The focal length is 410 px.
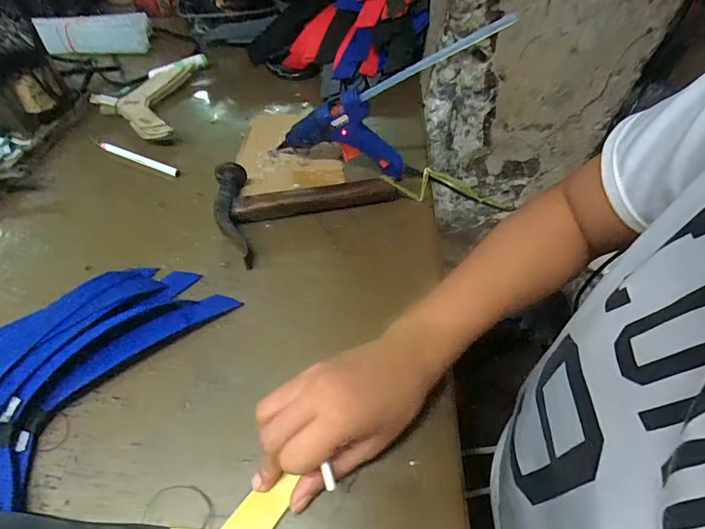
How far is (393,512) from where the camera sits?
26.4 cm

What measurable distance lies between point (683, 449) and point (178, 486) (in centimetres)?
27.9

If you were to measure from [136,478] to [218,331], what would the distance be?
0.115 metres

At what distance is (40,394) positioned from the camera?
0.291m

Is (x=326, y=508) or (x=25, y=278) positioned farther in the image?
(x=25, y=278)

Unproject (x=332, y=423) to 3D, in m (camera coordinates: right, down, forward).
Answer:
(-0.012, 0.092, 0.235)

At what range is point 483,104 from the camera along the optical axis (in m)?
0.470

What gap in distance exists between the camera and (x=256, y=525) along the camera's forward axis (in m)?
0.255

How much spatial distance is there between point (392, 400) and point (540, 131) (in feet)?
1.266

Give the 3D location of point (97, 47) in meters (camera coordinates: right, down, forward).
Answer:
(-0.404, -0.345, 0.648)

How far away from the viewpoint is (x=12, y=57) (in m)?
0.442

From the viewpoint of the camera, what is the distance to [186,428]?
0.293m

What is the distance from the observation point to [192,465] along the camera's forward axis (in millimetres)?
278

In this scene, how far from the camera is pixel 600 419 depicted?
8.52 inches

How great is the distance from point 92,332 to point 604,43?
1.752 feet

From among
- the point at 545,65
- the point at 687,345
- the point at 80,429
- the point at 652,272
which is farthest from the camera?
the point at 545,65

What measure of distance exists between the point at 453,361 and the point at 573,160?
36.3 cm

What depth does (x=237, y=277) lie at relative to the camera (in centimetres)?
37.7

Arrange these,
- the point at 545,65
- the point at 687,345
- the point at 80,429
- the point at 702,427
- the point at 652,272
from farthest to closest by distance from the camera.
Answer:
the point at 545,65 → the point at 80,429 → the point at 652,272 → the point at 687,345 → the point at 702,427

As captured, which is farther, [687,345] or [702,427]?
[687,345]

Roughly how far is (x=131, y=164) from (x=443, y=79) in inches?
15.43

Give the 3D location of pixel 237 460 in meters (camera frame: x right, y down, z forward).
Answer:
(-0.079, 0.135, 0.281)

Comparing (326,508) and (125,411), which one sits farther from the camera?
(125,411)
